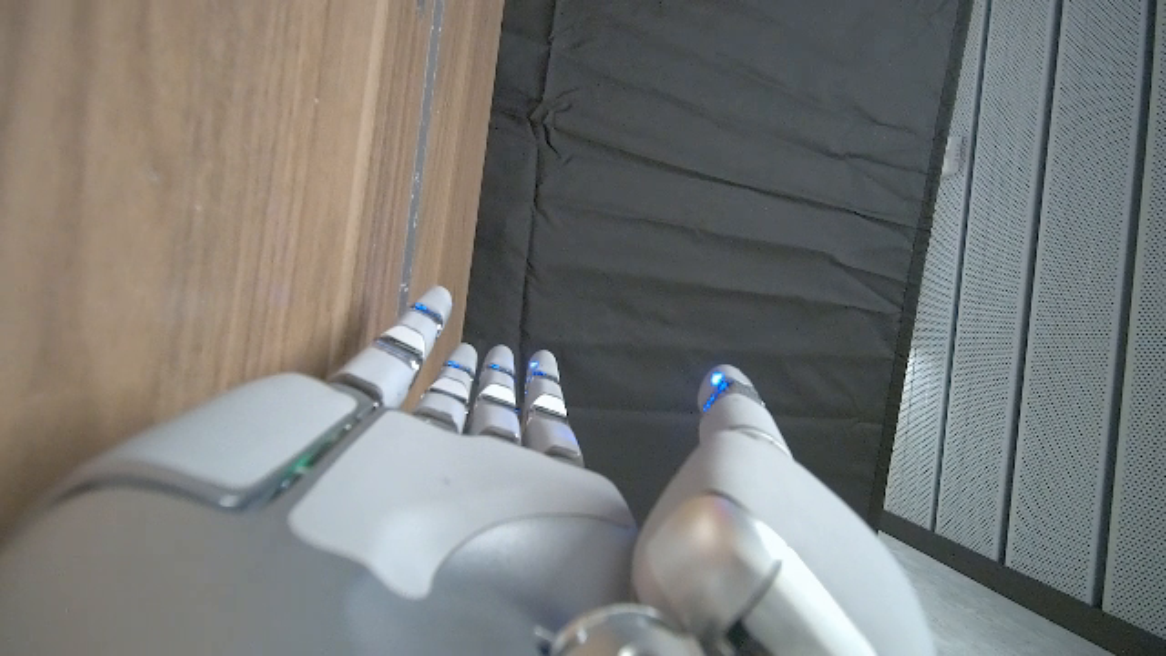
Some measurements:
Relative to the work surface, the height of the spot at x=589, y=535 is 9.2 centimetres.
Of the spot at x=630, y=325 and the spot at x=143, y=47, the spot at x=143, y=47 is lower.
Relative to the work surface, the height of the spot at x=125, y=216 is 0.0 centimetres.
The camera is 7.8 centimetres above the work surface.
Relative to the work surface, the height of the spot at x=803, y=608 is 11.3 centimetres.
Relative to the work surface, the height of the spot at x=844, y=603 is 12.0 centimetres.
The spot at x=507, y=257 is 3.7 centimetres above the work surface.
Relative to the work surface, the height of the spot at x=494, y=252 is 1.7 centimetres.
